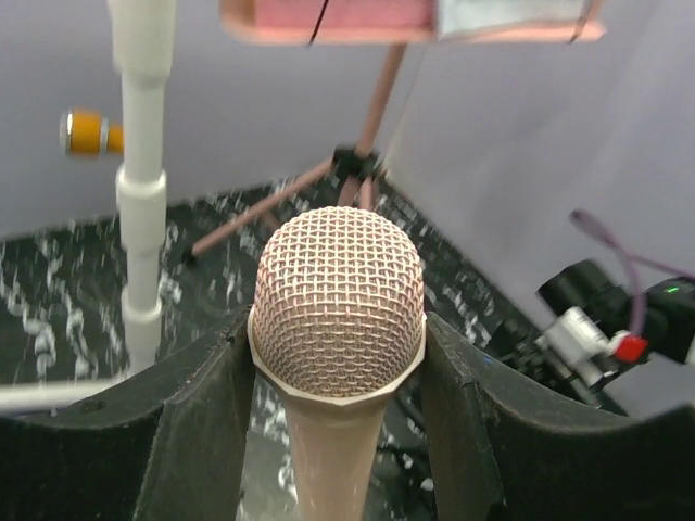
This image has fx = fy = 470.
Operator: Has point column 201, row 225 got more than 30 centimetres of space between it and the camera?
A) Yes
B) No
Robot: A) Yes
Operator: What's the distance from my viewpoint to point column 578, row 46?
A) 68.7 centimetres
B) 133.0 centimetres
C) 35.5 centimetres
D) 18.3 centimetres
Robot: A) 68.7 centimetres
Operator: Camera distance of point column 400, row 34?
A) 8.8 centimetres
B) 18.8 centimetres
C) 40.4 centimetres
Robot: C) 40.4 centimetres
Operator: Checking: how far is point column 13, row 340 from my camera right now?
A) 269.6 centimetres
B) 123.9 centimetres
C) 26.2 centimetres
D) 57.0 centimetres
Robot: D) 57.0 centimetres
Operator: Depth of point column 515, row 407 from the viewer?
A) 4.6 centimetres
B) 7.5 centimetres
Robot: B) 7.5 centimetres
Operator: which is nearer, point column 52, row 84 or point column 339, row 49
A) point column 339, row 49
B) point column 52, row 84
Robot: B) point column 52, row 84
